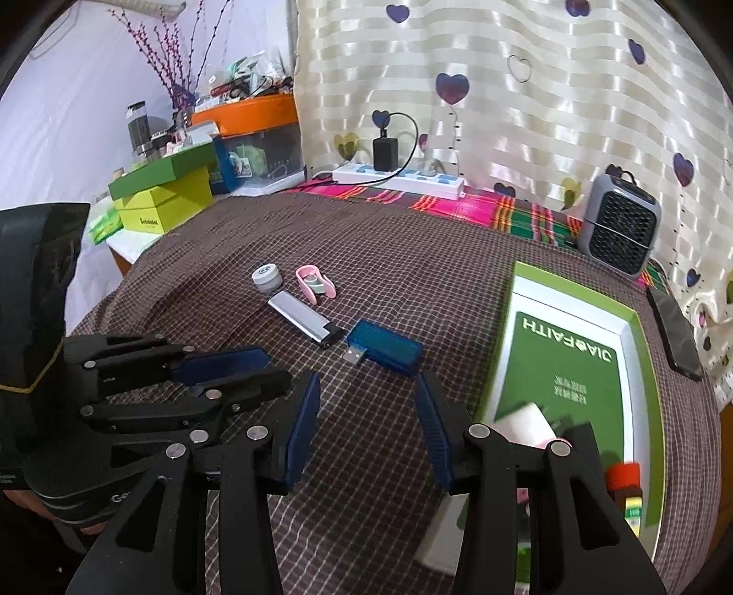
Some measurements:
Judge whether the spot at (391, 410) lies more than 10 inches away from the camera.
No
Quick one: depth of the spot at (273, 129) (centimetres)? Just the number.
50.0
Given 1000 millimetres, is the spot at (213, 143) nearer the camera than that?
Yes
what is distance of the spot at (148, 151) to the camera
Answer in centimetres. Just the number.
61.8
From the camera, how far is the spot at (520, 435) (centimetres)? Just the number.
12.9
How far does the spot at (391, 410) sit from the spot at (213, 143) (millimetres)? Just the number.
590
